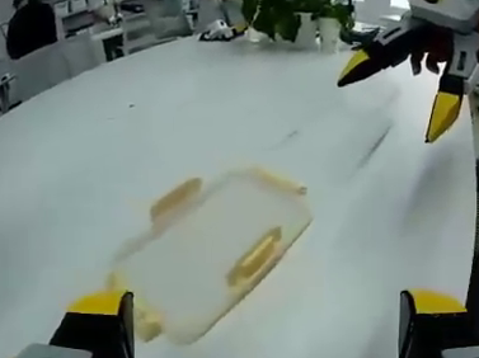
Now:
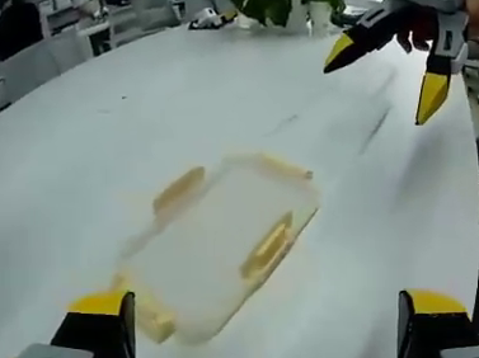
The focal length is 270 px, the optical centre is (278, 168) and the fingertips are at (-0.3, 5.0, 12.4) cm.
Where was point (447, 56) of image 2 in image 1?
[460, 76]
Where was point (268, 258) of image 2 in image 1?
[255, 268]
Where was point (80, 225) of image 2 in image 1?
[81, 226]
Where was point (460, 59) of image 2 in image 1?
[472, 79]
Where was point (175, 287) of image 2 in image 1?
[166, 290]
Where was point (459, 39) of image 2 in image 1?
[472, 60]
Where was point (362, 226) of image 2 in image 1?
[353, 242]
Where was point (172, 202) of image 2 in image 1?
[169, 209]
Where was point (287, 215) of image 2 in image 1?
[276, 229]
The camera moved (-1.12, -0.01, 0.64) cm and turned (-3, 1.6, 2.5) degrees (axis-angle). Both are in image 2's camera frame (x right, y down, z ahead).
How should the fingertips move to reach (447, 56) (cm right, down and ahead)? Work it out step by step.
In image 1: (460, 76)
Lens distortion: too large to triangulate
Depth ≈ 19.9 cm
Right of the camera ≈ 15.9 cm
Down from the camera ≈ -10.5 cm
From the fingertips = (right, down, depth) - fingertips = (15.9, -10.5, 19.9) - (-0.3, 5.0, 12.4) = (16.2, -15.5, 7.5) cm
Is that point where the fingertips would close? no
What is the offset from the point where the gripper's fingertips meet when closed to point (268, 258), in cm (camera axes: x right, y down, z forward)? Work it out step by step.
In image 1: (255, 268)
Lens distortion: small
With the camera's turn undone = (255, 268) rotated by (3, -1.6, -2.5) degrees = (252, 253)
Shift in x = 252 - 268 = -16 px
Pixels from centre = 252 - 278 = -26 px
Depth = (focal length * move right - pixels from centre * move ahead) / shift = (270 * (-1.12) - (-26) * 0.64) / (-16) = (-302.4 - (-16.64)) / (-16) = -285.76 / (-16) = 17.9 cm
Right of the camera ≈ -0.6 cm
Down from the camera ≈ 6.1 cm
From the fingertips = (right, down, depth) - fingertips = (-0.6, 6.1, 17.9) - (-0.3, 5.0, 12.4) = (-0.3, 1.1, 5.5) cm
Is that point where the fingertips would close? no
